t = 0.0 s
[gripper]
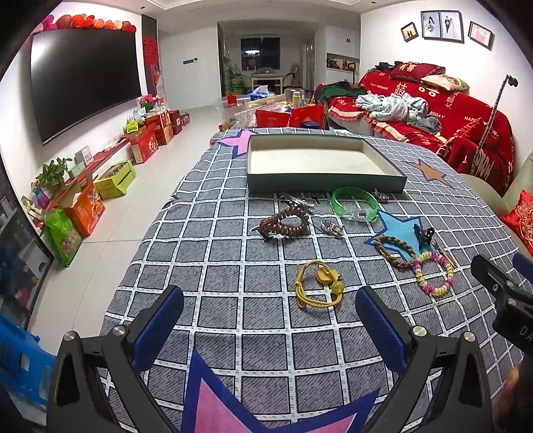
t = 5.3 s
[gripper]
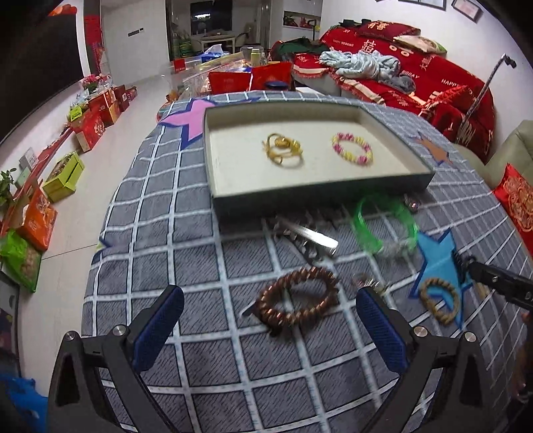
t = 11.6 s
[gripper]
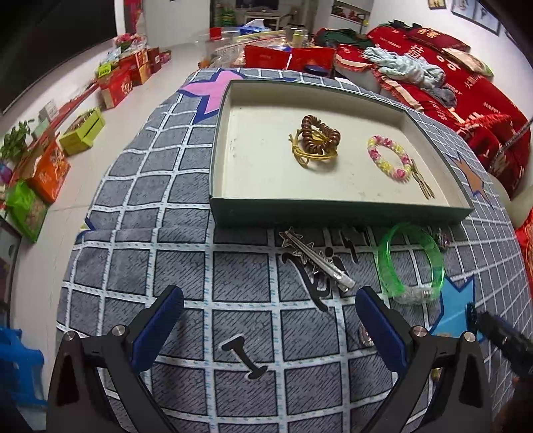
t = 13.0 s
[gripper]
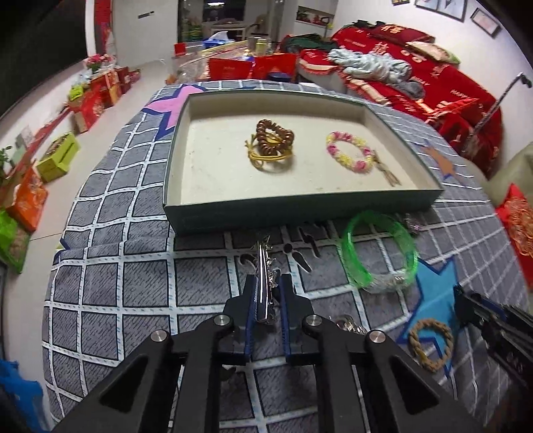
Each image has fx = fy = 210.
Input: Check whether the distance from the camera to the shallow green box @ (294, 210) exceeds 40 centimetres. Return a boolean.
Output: false
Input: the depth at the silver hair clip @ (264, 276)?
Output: 13.2 centimetres
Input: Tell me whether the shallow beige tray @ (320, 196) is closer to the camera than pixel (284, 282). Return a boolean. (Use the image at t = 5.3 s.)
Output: false
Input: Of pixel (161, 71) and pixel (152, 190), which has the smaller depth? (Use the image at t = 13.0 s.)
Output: pixel (152, 190)
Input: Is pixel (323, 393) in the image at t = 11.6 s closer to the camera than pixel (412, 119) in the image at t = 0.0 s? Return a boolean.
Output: true
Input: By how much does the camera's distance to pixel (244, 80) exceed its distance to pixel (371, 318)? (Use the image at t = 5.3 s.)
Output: 50.5 centimetres
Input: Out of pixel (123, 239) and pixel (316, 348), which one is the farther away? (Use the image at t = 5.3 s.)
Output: pixel (123, 239)
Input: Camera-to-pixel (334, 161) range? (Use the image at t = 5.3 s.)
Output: 24.4 centimetres
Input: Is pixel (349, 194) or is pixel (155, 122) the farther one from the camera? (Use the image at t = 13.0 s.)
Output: pixel (155, 122)
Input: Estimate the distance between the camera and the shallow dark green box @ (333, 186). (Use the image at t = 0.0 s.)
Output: 31.3 centimetres
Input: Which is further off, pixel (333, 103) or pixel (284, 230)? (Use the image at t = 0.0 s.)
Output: pixel (333, 103)
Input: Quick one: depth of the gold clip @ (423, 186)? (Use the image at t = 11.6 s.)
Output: 19.5 centimetres
